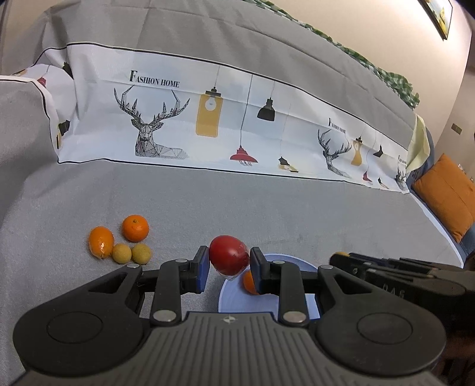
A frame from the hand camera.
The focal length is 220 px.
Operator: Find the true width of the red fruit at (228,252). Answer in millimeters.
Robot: Close to 29 millimeters.
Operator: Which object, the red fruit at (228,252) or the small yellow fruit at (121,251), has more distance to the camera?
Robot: The small yellow fruit.
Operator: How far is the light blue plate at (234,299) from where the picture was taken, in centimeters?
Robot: I'd say 26.3 centimeters.
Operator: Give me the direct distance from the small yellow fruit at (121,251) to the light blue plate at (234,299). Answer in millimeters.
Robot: That's roughly 155 millimeters.
